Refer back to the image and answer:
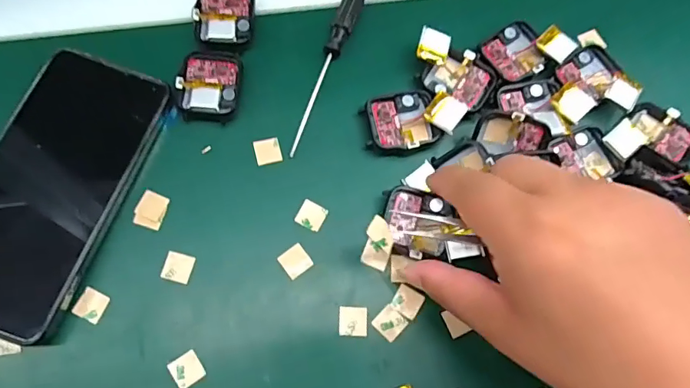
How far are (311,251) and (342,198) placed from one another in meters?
0.038

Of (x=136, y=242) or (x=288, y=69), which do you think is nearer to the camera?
(x=136, y=242)

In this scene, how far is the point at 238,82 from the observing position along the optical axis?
297mm

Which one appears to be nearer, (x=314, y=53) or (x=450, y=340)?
(x=450, y=340)

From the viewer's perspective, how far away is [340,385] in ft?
0.842

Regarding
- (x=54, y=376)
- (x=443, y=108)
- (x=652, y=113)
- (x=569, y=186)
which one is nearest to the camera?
(x=569, y=186)

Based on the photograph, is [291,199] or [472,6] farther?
[472,6]

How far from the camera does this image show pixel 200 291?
10.31 inches

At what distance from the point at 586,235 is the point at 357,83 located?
6.84 inches

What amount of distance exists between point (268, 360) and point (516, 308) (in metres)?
0.129

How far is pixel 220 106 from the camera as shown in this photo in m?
0.290

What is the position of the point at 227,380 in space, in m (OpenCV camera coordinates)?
(-0.062, 0.098, 0.249)

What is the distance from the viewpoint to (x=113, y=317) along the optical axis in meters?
0.254

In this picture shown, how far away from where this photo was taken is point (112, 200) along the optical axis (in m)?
0.265

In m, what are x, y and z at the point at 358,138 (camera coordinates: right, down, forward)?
(0.008, -0.035, 0.302)

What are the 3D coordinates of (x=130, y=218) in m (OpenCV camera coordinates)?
(-0.123, 0.014, 0.268)

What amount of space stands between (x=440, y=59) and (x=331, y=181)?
10.5cm

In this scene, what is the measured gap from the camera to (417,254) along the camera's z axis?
273mm

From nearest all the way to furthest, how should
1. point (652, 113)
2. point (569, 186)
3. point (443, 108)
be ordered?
point (569, 186)
point (443, 108)
point (652, 113)

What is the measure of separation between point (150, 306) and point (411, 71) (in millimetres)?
217

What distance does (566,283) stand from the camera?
0.601 ft

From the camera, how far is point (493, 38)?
0.327m

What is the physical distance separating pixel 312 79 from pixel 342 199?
0.081m
